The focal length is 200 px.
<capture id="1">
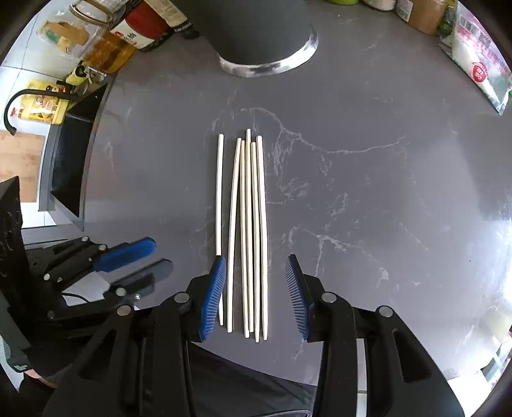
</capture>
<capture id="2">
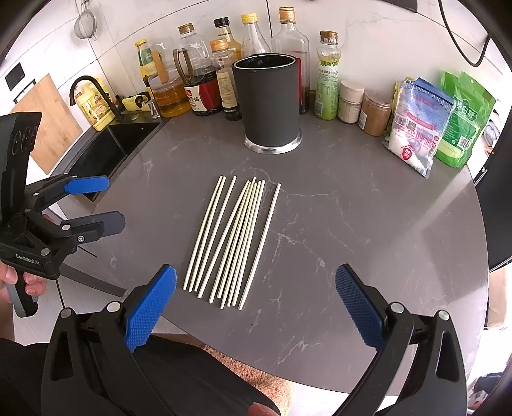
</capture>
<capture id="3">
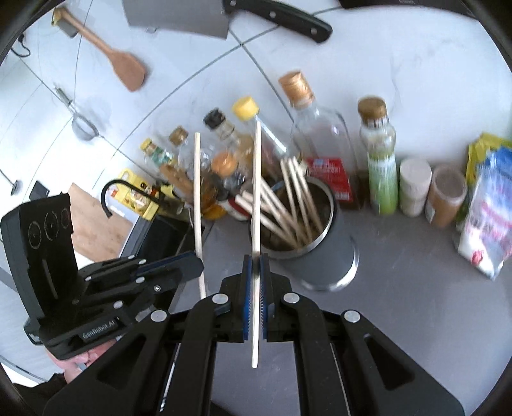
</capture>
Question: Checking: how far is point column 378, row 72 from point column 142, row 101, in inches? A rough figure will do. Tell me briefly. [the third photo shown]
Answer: Roughly 18in.

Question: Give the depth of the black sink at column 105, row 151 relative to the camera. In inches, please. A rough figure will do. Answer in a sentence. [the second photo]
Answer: The camera is 24in from the black sink at column 105, row 151.

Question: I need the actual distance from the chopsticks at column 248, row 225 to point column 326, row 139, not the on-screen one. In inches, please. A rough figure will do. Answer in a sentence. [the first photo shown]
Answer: It comes to 4in.

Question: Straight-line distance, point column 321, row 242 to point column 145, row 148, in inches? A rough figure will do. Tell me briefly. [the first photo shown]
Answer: roughly 9in

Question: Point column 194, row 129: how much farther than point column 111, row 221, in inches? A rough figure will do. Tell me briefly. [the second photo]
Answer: By about 12in.

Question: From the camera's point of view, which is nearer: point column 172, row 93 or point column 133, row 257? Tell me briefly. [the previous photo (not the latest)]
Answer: Point column 133, row 257, it seems.

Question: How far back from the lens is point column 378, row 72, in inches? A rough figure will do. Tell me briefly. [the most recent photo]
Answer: 6in, roughly.

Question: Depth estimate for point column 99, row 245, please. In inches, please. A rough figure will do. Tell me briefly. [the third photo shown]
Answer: Roughly 25in.

